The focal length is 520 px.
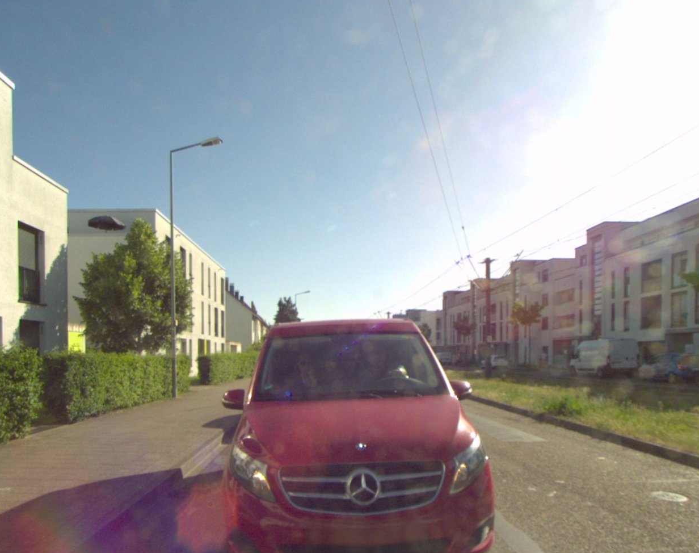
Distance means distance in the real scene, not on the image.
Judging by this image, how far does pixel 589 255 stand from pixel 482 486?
52333 millimetres

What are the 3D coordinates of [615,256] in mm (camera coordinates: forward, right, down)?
(46696, 22789, -1353)

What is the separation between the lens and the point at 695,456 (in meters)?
6.65

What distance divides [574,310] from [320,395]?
2248 inches

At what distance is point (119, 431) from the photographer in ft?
32.8

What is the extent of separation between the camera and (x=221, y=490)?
3.13 meters

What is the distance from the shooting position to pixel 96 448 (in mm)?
8190

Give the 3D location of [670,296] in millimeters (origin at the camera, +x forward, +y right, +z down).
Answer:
(39070, 23256, 1768)

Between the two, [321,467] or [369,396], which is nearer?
[321,467]

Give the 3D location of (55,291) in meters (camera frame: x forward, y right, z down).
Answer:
(16.73, -9.71, 0.55)

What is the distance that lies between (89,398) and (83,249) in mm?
15237

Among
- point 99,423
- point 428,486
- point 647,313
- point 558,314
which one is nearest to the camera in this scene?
point 428,486

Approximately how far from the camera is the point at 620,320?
45060mm

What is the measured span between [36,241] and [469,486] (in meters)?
16.9

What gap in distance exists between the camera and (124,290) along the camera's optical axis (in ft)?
55.3

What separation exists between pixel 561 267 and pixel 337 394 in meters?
59.8

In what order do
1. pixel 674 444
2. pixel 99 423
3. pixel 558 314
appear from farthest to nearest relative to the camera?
1. pixel 558 314
2. pixel 99 423
3. pixel 674 444

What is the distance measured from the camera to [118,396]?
12.5 m

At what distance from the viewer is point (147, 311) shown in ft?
55.7

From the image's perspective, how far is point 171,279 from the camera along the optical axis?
17120 millimetres

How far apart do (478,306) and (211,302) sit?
51456 mm

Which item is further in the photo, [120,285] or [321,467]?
[120,285]

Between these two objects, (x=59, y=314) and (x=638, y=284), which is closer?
(x=59, y=314)
